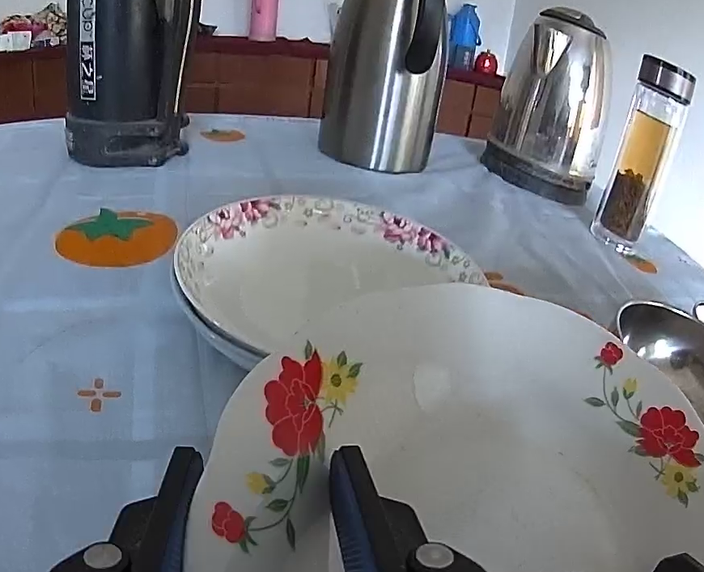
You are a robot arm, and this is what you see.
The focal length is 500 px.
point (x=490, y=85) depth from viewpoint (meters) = 2.29
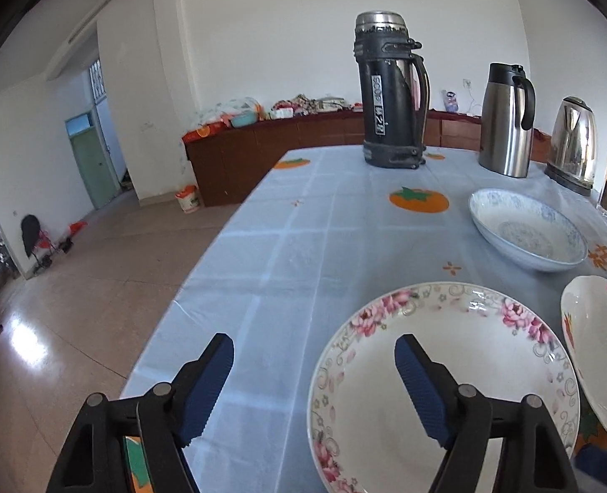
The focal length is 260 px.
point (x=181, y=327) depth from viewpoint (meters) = 0.21
